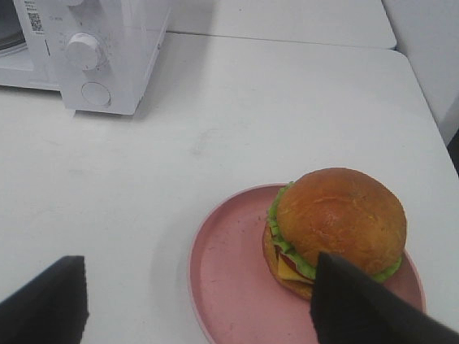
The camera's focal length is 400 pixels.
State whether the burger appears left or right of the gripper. Right.
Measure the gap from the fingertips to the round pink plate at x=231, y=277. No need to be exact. 28 cm.
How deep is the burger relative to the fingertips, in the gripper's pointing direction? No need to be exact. 18 cm.
